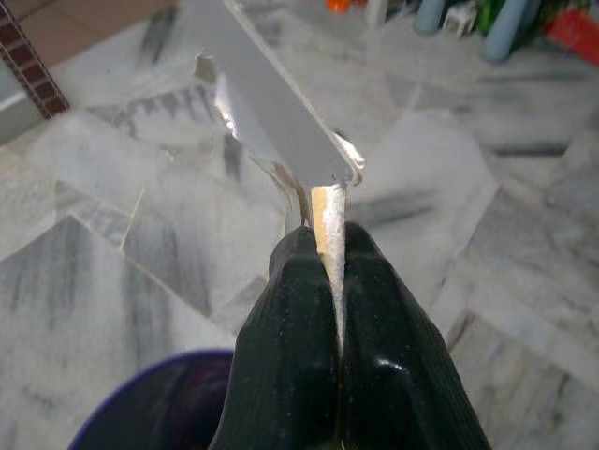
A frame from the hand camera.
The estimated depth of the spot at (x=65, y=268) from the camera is 0.830 meters.
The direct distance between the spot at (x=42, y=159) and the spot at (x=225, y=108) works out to 1.052 meters.
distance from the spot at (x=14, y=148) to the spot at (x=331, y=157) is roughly 1.169 meters
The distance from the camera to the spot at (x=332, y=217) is 0.074 meters.
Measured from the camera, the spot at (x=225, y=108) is 0.117 meters away.
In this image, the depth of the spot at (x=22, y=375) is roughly 0.734 meters.
